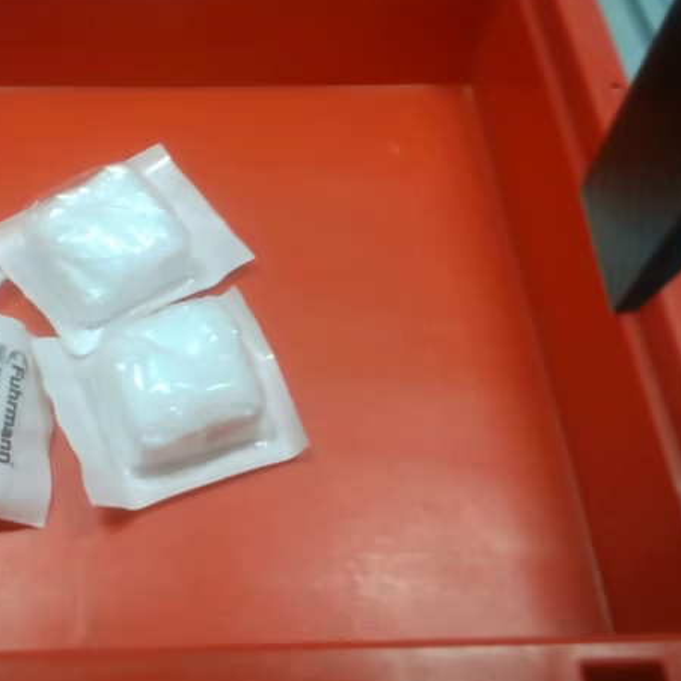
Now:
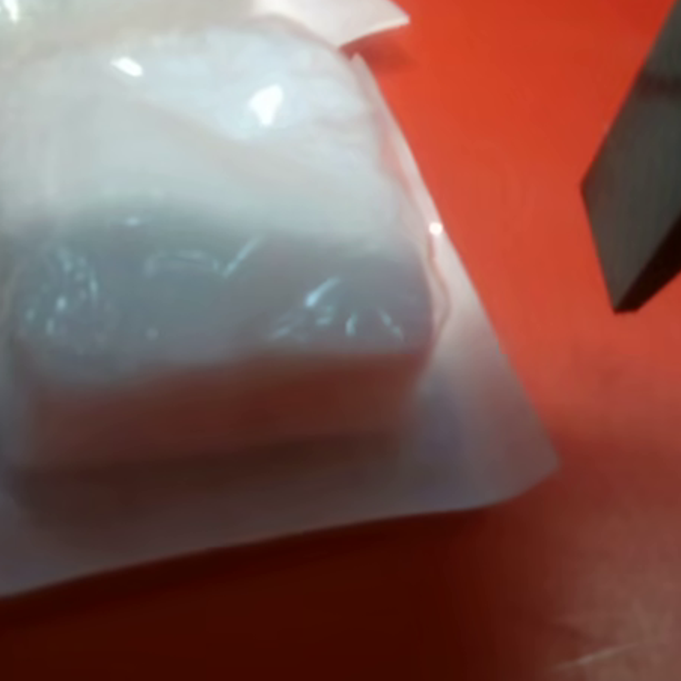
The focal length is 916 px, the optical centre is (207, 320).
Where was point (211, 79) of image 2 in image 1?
[181, 332]
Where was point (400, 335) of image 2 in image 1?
[250, 412]
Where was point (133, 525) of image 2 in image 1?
[174, 480]
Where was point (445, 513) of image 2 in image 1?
[275, 462]
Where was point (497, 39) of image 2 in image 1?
[293, 252]
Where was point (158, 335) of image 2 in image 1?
[177, 425]
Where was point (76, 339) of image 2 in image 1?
[153, 430]
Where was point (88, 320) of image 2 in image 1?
[156, 424]
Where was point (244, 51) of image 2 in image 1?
[190, 318]
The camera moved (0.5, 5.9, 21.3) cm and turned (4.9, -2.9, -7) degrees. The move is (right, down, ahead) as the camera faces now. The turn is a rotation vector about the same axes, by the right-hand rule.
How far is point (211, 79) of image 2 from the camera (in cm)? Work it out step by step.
Match in image 1: (181, 332)
Lens distortion: small
With the camera's turn undone = (181, 332) rotated by (-4.9, 2.9, 7) degrees = (221, 410)
Shift in y = 410 - 79 = 331 px
Pixels from centre = 410 - 320 = 90 px
Depth = (focal length · move down - pixels from centre · move ahead) / shift = (916 · 5.9 - 90 · 21.3) / 331 = (5404.4 - 1917) / 331 = 3487.4 / 331 = 10.5 cm
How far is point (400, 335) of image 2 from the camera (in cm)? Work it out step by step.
Match in image 1: (250, 412)
Lens distortion: small
With the camera's turn undone = (250, 412) rotated by (-4.9, 2.9, 7) degrees = (281, 500)
Shift in y = 500 - 335 = 165 px
Pixels from centre = 500 - 320 = 180 px
Depth = (focal length · move down - pixels from centre · move ahead) / shift = (916 · 5.9 - 180 · 21.3) / 165 = (5404.4 - 3834) / 165 = 1570.4 / 165 = 9.5 cm
